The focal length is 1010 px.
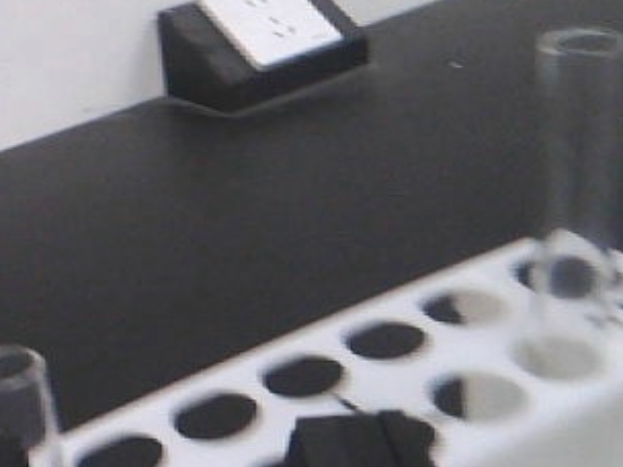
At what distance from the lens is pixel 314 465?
0.346ft

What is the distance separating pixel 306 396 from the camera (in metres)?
0.28

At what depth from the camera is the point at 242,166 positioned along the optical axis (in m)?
0.66

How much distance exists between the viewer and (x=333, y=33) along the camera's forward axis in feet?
2.66

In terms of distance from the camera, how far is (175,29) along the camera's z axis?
2.539ft

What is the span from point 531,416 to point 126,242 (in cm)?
35.5

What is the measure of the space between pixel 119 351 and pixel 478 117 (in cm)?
34.1

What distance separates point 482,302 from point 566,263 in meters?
0.05

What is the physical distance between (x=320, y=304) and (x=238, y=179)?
17.2 centimetres

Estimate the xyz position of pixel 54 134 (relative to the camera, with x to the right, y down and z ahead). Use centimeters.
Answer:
(-19.3, -7.6, 75.0)

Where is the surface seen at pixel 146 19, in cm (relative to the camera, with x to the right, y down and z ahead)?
(-12.7, -16.7, 78.3)

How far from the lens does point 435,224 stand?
0.57 m

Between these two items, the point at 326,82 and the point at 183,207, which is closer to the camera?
the point at 183,207

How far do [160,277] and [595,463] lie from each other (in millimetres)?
297

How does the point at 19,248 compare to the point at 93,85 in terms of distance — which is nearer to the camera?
the point at 19,248

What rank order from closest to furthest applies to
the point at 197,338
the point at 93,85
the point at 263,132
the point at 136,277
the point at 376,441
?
the point at 376,441 → the point at 197,338 → the point at 136,277 → the point at 263,132 → the point at 93,85

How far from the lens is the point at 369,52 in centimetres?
83.6

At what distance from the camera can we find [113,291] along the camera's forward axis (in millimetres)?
518

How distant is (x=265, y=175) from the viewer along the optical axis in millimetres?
645

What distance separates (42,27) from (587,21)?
444 mm

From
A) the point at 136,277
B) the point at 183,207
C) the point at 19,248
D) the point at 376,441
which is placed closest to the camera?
the point at 376,441

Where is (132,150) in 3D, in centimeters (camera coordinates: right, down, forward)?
(-12.5, -5.8, 70.3)

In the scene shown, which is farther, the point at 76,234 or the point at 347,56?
the point at 347,56
